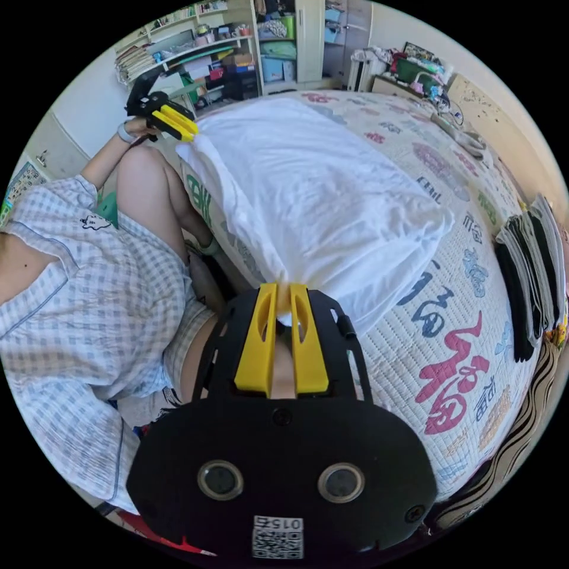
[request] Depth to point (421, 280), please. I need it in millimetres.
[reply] Approx. 152 mm.
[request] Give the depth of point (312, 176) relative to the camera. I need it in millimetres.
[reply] Approx. 186 mm.
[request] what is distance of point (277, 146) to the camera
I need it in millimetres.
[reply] Approx. 200 mm.
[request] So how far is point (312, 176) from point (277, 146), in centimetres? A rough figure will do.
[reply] Approx. 9 cm.
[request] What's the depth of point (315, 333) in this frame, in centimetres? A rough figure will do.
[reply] Approx. 8 cm.
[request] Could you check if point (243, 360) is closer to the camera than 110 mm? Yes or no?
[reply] Yes.
